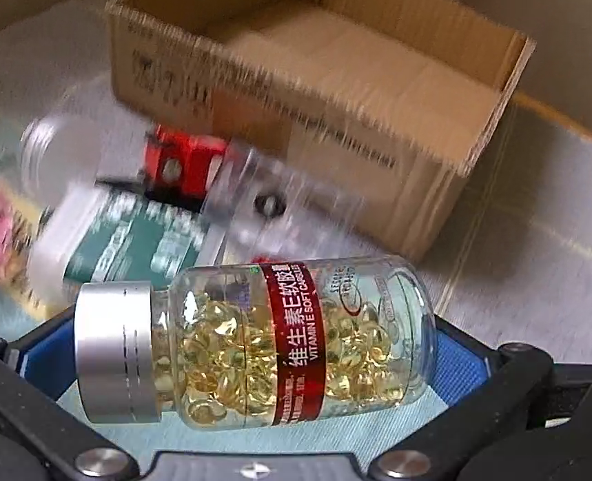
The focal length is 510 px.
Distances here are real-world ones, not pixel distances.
The segment joining the spot at pixel (30, 325) and the spot at pixel (196, 310) has a length of 17 centimetres.
The segment joining the spot at pixel (90, 346) and the spot at pixel (224, 320) has a length of 3 centimetres.
The segment joining the spot at pixel (230, 162) and the spot at pixel (18, 242) has a length of 13 centimetres.
In camera coordinates, the spot at pixel (224, 320) has a depth of 11 centimetres.
In camera coordinates, the spot at pixel (30, 325) has a depth of 23 centimetres.
The spot at pixel (84, 48) is at a depth of 39 centimetres.
